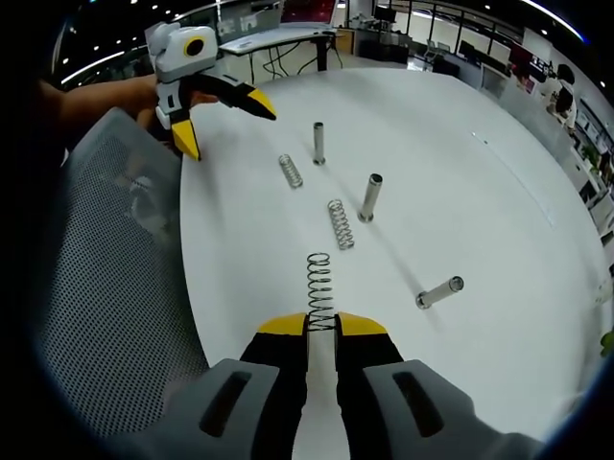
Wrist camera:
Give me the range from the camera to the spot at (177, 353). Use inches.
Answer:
5.4 in
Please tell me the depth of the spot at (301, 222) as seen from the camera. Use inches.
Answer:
8.2 in
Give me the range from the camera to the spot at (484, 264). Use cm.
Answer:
17.1 cm
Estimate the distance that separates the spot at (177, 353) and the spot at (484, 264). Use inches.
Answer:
13.4 in
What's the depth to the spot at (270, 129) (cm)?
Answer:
31.0 cm
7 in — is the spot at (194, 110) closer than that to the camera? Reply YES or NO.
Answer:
NO
